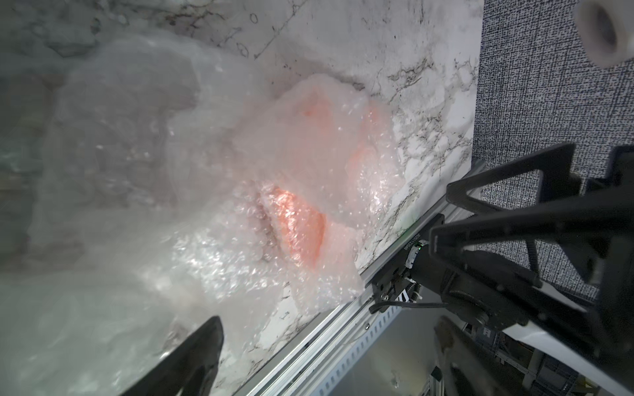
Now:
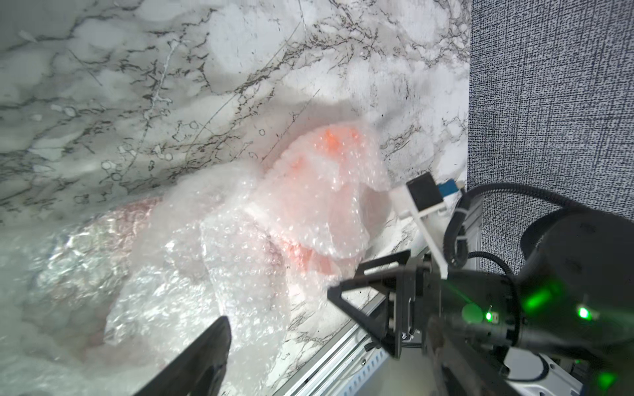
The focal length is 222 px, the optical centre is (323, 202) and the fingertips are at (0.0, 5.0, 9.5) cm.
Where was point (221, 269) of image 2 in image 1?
[195, 194]
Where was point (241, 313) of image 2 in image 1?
[223, 255]
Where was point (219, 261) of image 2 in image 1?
[193, 184]
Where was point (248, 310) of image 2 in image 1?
[232, 254]
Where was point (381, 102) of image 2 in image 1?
[394, 19]
